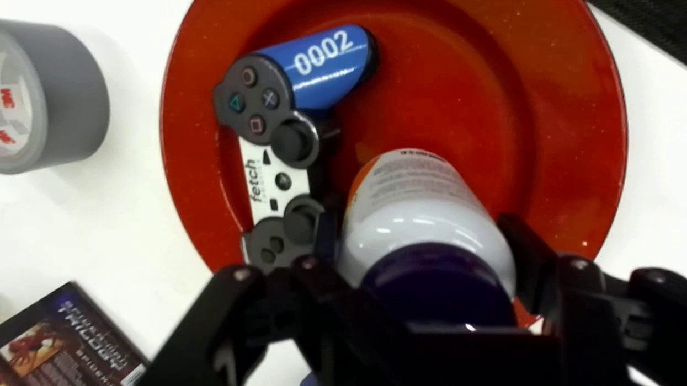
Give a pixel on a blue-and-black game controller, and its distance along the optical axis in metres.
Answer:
(321, 69), 0.178 metres

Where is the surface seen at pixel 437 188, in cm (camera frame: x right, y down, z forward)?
(3.5, -0.2, 15.1)

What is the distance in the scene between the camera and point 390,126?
8.64 inches

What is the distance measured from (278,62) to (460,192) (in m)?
0.094

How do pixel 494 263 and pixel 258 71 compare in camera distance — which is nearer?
pixel 494 263

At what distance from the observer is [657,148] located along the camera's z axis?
0.206 metres

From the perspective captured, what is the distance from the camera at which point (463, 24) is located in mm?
192

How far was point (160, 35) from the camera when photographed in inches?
10.67

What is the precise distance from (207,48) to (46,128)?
13.5 centimetres

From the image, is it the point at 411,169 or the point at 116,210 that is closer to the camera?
the point at 411,169

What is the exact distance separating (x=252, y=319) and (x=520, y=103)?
16.1cm

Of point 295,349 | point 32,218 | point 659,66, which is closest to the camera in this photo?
point 659,66

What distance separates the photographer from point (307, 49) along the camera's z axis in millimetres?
177

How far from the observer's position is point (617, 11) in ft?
0.640

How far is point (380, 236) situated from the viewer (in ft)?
0.444

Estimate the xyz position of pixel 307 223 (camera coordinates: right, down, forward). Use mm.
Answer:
(-17, 14, 186)

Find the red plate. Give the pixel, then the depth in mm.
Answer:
[449, 91], 208 mm

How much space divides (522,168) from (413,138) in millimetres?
58

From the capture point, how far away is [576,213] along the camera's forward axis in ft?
0.647
